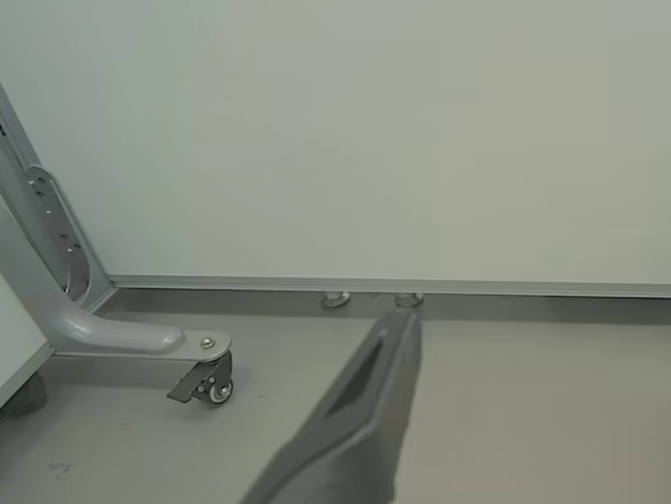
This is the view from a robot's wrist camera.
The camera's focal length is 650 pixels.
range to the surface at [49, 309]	0.83 meters
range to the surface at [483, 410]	0.71 meters
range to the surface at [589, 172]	0.65 meters
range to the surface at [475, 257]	0.76 meters
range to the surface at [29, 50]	0.80 meters
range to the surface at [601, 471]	0.59 meters
